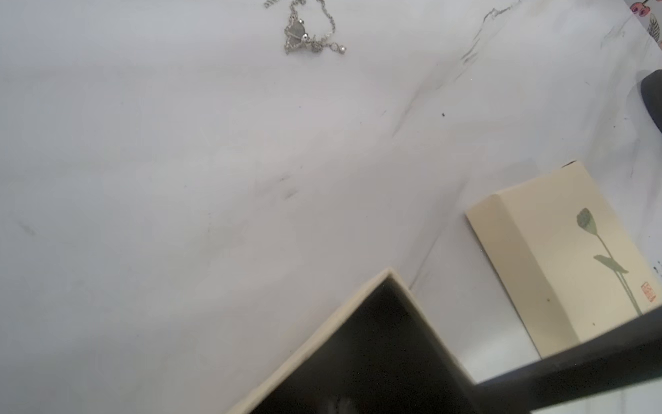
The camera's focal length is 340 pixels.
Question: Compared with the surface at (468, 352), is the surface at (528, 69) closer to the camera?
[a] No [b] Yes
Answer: a

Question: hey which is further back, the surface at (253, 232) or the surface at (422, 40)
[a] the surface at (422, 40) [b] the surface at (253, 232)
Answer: a

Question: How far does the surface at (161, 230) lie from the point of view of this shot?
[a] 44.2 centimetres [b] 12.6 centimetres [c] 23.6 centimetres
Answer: b

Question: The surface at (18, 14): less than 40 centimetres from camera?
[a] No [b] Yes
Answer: b

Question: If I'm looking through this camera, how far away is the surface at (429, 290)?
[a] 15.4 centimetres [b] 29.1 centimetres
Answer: a

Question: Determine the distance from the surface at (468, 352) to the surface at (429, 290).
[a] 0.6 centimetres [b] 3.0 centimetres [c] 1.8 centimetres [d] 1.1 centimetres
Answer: b

